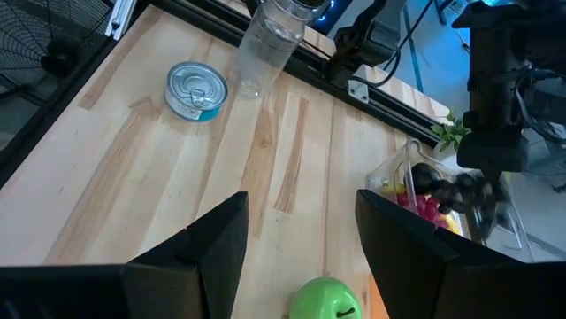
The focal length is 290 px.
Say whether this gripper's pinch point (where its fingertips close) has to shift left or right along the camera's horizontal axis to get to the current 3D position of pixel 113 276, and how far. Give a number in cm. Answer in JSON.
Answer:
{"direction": "left", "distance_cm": 3.1}

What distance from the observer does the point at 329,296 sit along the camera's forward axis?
12.17 inches

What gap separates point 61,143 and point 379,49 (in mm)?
460

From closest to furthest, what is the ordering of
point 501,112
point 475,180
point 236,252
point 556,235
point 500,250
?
point 236,252, point 501,112, point 475,180, point 500,250, point 556,235

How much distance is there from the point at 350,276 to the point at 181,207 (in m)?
0.254

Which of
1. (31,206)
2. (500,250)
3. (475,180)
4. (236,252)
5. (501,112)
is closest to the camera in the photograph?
(236,252)

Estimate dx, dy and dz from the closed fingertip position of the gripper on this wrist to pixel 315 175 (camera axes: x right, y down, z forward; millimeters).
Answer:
(44, 12, 360)

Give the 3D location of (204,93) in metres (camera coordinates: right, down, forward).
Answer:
(-0.108, -0.089, 0.406)

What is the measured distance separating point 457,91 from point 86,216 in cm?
355.2

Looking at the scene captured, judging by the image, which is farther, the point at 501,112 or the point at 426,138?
the point at 426,138

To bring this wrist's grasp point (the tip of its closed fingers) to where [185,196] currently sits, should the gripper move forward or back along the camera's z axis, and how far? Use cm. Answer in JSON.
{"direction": "forward", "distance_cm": 24.8}

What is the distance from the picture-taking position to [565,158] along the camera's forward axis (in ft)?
8.678

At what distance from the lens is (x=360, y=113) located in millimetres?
607

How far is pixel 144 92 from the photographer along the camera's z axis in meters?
0.398

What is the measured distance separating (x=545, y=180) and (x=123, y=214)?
390.3cm

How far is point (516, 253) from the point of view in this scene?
0.475m

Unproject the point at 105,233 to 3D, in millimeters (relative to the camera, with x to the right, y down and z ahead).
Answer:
(-185, 80, 300)

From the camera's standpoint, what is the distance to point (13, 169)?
289 mm

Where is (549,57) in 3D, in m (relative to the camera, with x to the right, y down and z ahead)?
(0.255, -0.095, 0.271)

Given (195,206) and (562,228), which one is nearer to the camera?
(195,206)

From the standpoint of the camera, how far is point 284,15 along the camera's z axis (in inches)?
14.17

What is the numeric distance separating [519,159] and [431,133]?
40.7 centimetres

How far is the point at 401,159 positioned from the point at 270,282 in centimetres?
26.7

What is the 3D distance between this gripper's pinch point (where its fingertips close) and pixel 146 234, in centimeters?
27.2

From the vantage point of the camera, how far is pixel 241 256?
0.093m

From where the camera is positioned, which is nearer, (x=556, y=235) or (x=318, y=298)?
(x=318, y=298)

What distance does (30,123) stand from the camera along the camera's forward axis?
12.41 inches
